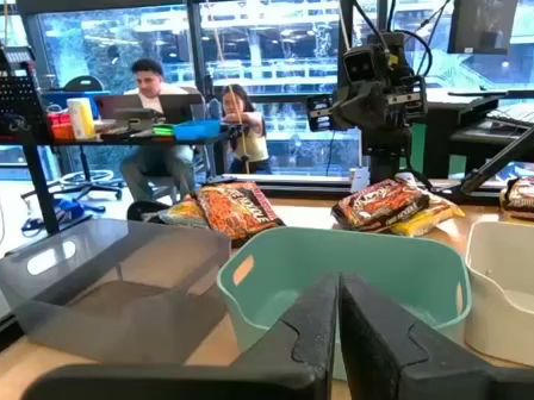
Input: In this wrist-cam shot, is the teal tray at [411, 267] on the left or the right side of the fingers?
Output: Right
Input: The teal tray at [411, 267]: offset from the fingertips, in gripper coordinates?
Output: 10.8 centimetres to the right, 13.0 centimetres down and 26.5 centimetres forward
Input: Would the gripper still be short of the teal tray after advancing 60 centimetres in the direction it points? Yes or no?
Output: No
